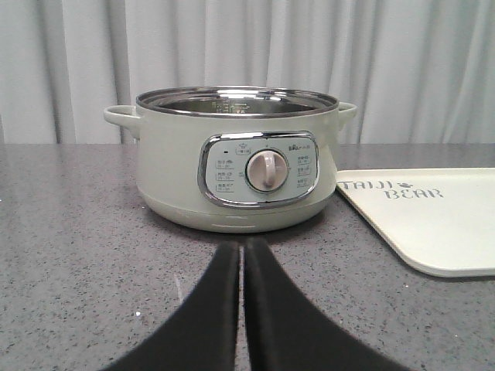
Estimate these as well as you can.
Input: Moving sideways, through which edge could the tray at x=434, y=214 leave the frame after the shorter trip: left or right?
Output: right
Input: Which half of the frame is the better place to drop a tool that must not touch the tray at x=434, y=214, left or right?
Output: left
